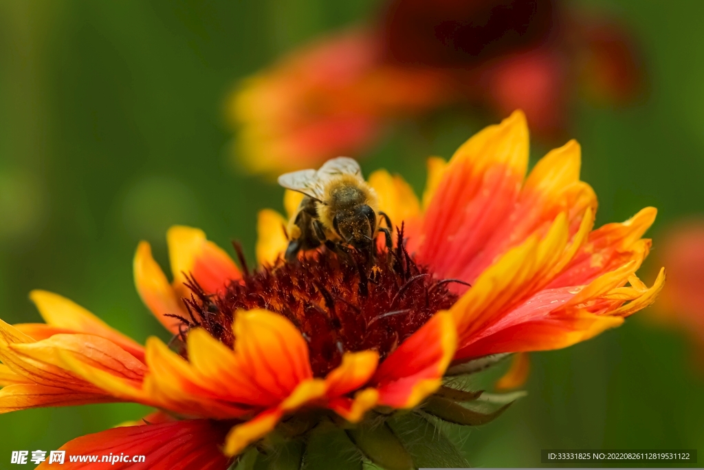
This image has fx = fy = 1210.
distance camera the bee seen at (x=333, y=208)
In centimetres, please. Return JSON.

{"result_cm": 11.5}

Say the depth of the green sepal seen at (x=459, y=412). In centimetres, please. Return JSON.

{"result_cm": 10.0}

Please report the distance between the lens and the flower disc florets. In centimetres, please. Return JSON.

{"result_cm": 10.6}

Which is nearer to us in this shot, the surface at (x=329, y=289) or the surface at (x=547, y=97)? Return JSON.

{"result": "surface at (x=329, y=289)"}

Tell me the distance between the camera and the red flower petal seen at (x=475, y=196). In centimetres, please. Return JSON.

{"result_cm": 12.4}

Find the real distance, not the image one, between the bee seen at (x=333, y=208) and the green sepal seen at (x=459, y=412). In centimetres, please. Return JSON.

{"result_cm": 2.5}

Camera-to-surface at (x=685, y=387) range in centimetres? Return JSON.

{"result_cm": 15.4}

